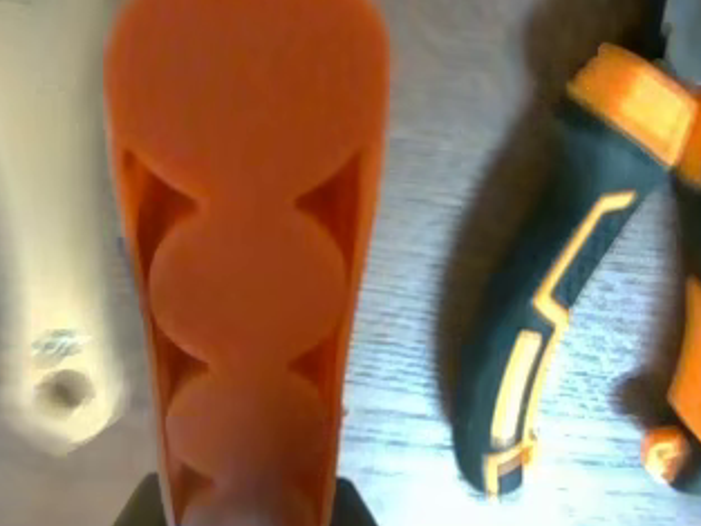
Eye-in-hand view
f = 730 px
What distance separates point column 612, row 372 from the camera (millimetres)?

188 millimetres

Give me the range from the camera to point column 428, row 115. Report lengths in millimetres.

152 millimetres

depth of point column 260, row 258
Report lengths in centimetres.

5.7 centimetres

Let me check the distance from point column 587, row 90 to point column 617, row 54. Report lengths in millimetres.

8 millimetres

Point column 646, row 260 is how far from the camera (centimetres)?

17.3 centimetres

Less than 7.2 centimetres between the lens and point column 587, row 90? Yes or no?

No

